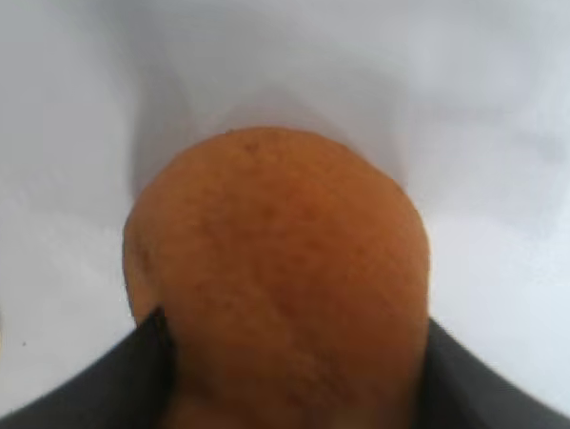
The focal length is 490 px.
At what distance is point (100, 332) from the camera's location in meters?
0.174

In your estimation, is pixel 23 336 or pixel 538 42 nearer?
pixel 538 42

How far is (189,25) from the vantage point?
0.373 feet

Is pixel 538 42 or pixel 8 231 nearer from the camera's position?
pixel 538 42

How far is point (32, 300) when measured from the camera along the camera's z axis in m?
0.172

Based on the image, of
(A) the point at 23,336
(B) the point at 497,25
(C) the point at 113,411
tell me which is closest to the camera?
(C) the point at 113,411

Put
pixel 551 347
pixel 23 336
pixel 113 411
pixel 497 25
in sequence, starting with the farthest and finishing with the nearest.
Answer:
pixel 23 336, pixel 551 347, pixel 497 25, pixel 113 411

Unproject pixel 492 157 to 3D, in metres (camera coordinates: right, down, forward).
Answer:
(0.049, -0.013, 0.116)

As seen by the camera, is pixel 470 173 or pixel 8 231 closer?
pixel 470 173

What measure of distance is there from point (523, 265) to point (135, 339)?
0.098m

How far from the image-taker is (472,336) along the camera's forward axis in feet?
0.471

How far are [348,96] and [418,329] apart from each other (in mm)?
55

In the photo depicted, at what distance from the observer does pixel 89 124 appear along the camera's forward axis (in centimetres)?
13.2

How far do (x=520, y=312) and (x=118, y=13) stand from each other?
0.130 metres

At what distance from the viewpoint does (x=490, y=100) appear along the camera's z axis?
0.358ft

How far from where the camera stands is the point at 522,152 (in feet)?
0.373

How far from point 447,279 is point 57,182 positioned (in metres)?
0.115

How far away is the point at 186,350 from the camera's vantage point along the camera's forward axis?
91mm

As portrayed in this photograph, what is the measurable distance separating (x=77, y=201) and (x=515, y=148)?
0.120 meters

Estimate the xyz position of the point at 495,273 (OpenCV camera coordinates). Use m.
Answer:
(0.056, 0.016, 0.131)

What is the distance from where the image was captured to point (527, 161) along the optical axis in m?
0.115

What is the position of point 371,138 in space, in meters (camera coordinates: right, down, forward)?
(0.021, -0.019, 0.119)
